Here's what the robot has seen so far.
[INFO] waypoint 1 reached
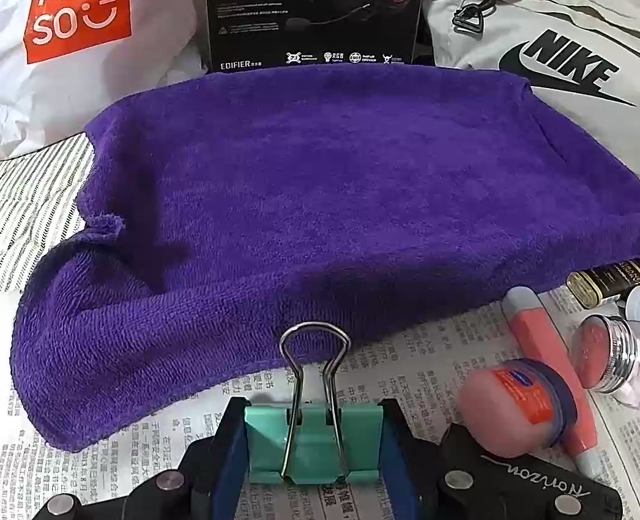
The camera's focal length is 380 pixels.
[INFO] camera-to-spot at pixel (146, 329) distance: 10.1 centimetres.
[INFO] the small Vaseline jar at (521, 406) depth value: 9.6 centimetres.
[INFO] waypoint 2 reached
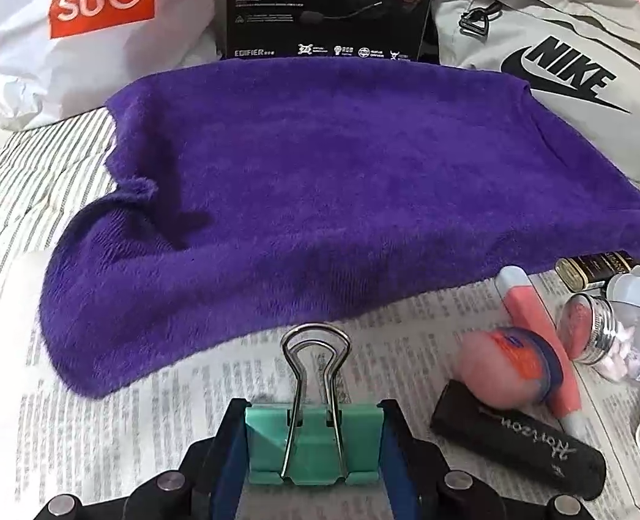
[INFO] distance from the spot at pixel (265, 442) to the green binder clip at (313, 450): 1.4 centimetres.
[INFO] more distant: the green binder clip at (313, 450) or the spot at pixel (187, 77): The spot at pixel (187, 77).
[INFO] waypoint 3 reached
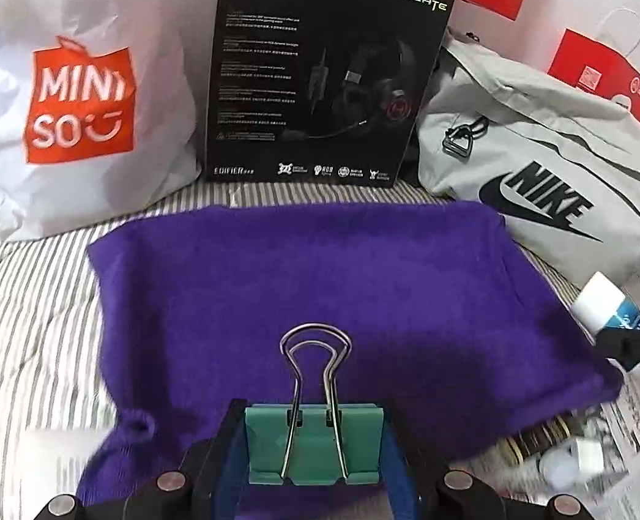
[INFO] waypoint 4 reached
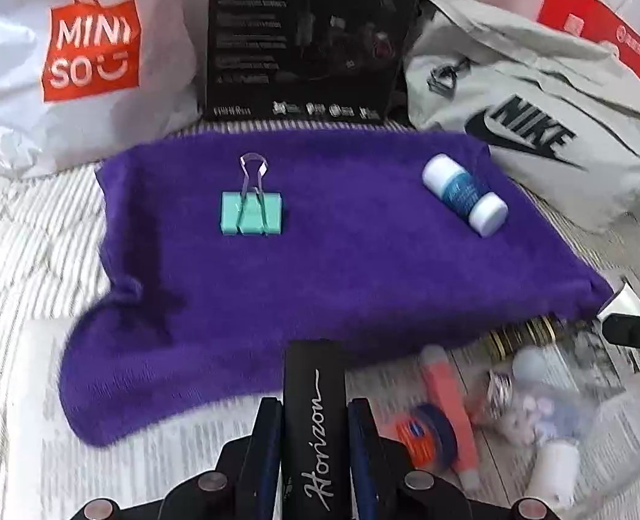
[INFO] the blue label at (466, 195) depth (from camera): 29.7 centimetres.
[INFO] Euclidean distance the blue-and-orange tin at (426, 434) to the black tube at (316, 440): 8.4 centimetres.
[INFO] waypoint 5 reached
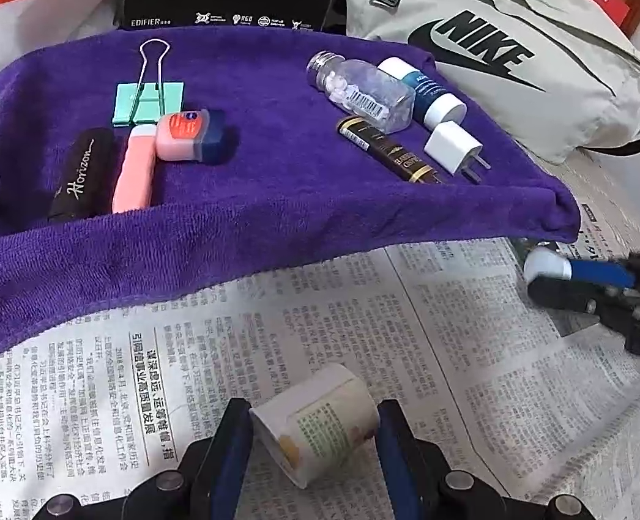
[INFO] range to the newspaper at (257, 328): 14.3 centimetres.
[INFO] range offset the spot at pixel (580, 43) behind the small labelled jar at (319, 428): 17.7 centimetres.
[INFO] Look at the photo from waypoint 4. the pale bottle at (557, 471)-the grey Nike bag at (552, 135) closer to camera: The pale bottle.
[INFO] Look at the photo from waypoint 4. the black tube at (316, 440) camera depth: 10.4 centimetres.
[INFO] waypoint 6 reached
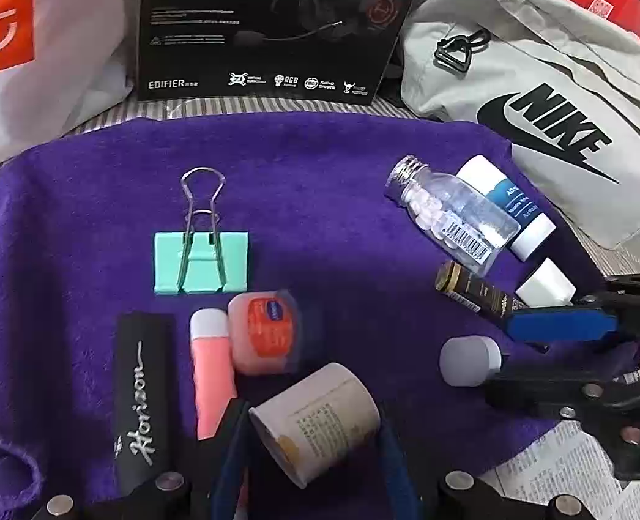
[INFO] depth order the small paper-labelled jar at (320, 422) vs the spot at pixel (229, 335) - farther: The spot at pixel (229, 335).
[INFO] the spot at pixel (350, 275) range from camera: 18.9 centimetres.
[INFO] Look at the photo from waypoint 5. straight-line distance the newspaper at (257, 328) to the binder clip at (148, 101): 15.4 centimetres.
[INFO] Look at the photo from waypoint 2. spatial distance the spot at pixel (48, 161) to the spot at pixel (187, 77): 12.4 centimetres.
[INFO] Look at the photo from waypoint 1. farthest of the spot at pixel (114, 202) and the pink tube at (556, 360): The spot at pixel (114, 202).
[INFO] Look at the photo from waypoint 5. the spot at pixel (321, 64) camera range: 25.4 centimetres.
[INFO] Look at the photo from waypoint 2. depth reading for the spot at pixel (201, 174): 20.5 centimetres.
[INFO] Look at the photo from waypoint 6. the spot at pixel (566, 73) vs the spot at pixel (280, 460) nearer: The spot at pixel (280, 460).
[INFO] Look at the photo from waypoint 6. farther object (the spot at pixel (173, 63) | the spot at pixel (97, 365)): The spot at pixel (173, 63).
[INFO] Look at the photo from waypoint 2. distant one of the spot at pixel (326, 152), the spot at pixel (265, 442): The spot at pixel (326, 152).
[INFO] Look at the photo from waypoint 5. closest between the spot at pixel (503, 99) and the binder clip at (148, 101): The binder clip at (148, 101).
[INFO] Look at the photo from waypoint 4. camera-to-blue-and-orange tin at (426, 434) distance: 16.2 centimetres.
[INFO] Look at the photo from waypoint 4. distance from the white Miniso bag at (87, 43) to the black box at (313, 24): 21.6 centimetres.
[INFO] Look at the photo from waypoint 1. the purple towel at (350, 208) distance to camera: 18.9 centimetres.
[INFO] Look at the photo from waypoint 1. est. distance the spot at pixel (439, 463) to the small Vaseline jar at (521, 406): 4.0 centimetres.
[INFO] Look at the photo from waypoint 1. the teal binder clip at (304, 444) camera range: 10.0 centimetres.
